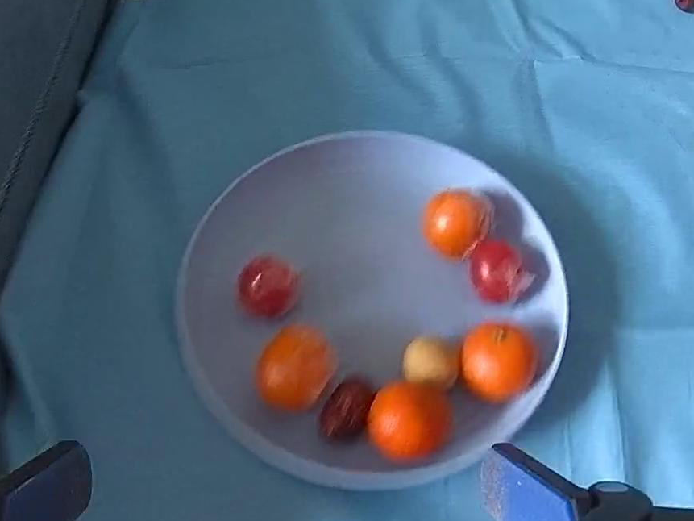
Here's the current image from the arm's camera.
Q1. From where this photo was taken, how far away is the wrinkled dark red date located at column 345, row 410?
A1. 271 mm

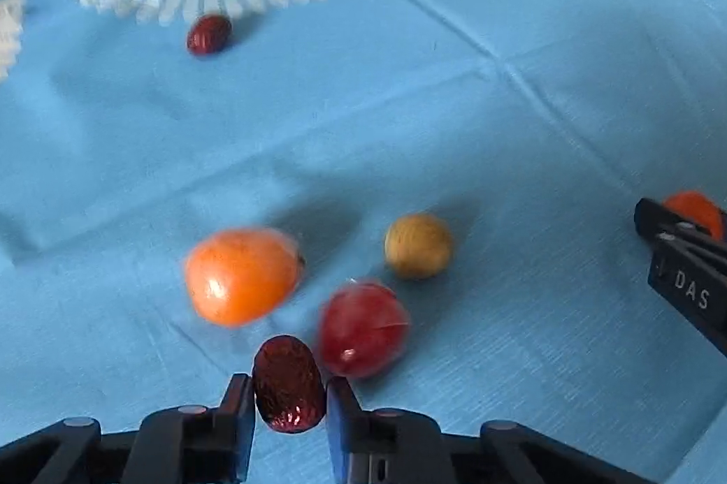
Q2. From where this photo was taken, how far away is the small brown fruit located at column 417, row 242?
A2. 188 mm

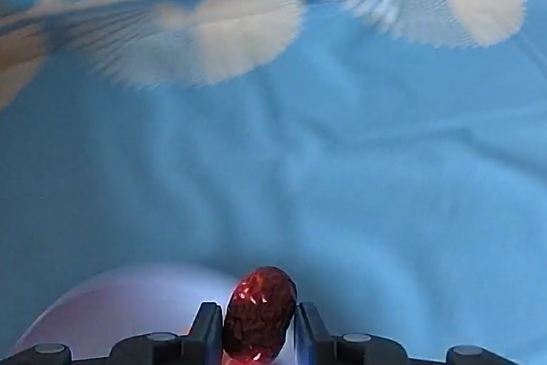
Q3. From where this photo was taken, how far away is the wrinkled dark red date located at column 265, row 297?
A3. 145 mm

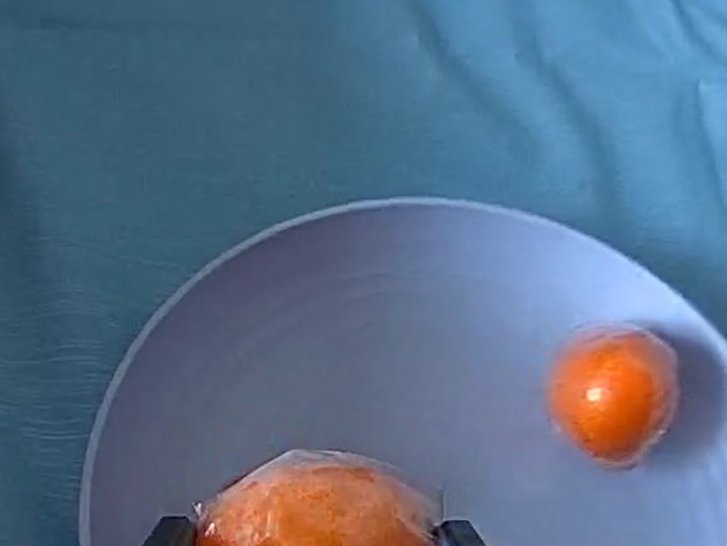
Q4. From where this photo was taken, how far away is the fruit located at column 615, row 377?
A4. 252 mm

